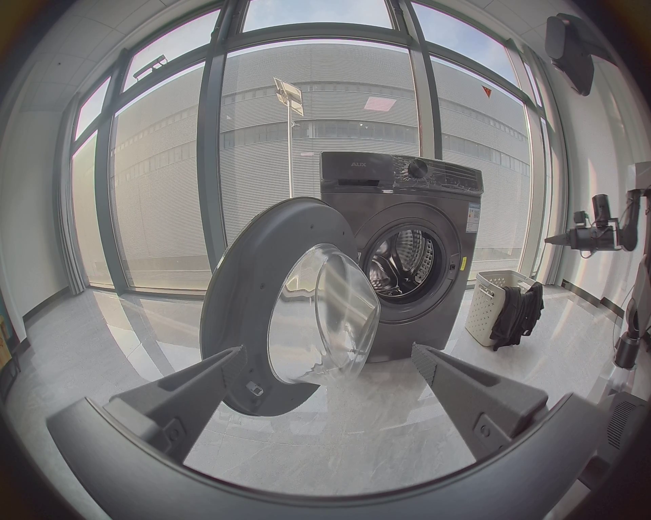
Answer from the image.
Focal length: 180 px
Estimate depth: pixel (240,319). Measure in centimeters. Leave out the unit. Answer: 19.1
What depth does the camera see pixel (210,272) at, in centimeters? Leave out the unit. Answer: 125.7
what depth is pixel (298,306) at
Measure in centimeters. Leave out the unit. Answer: 26.0
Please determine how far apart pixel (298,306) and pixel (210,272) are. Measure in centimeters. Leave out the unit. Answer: 132.9
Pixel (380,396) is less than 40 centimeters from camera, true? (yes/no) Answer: no
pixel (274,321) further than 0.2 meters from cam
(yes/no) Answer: yes
